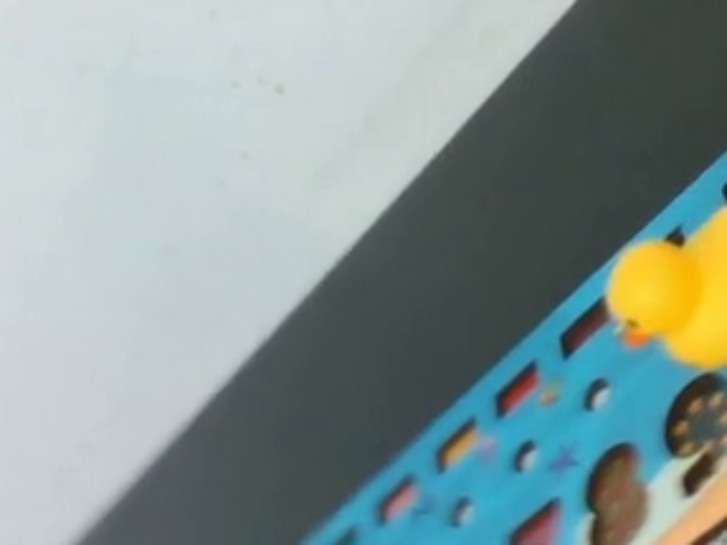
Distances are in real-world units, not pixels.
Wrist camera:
Can you estimate how far pixel (360, 216) is from pixel (682, 460)? -> I'd say 30.2 centimeters.
In terms of depth, which comes first from the camera: pixel (682, 460) or pixel (553, 247)? -> Pixel (682, 460).
Compute the depth of pixel (360, 216) in camera coordinates. -> It's about 70.6 centimeters away.
